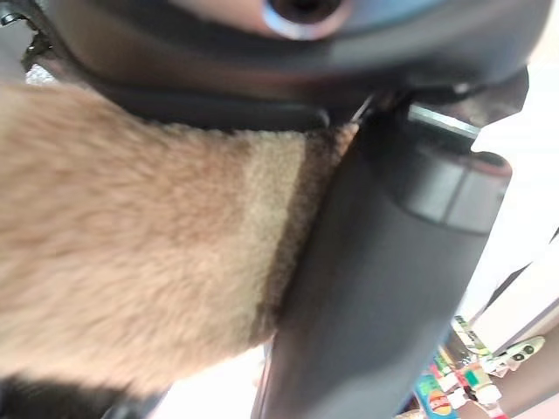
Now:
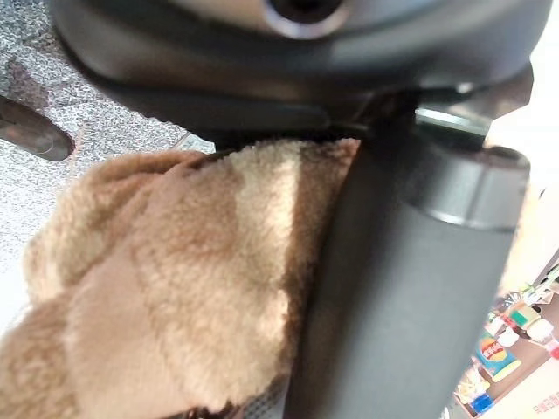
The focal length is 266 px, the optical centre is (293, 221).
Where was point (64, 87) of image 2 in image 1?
hidden
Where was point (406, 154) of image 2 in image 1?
on the gripper
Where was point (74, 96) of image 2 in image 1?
hidden
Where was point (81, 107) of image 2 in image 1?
hidden
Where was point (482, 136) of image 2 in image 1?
on the gripper
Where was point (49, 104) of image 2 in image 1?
hidden
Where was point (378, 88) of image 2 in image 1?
on the gripper
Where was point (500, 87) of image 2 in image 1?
on the gripper
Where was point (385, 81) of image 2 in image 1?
on the gripper
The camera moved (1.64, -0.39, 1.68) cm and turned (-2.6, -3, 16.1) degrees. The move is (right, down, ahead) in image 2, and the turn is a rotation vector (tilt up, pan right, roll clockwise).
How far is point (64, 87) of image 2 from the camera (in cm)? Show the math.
Same point in image 1: hidden, so can't triangulate
Depth: about 48.0 cm
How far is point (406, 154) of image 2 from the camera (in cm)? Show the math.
Same point in image 1: it moves with the camera, so can't triangulate
Depth: about 5.3 cm
